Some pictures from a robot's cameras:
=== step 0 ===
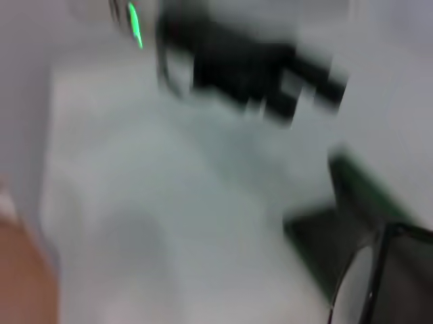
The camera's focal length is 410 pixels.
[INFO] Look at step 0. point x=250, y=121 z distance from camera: 19.9 inches
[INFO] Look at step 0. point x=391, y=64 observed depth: 22.6 inches
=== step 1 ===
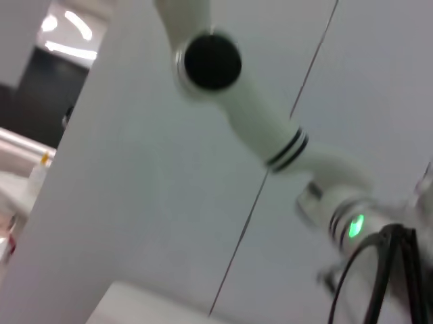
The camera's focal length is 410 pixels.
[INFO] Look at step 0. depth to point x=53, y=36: 25.3 inches
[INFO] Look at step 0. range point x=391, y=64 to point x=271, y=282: 14.8 inches
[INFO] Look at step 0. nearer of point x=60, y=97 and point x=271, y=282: Point x=271, y=282
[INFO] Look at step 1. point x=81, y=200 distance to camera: 27.7 inches
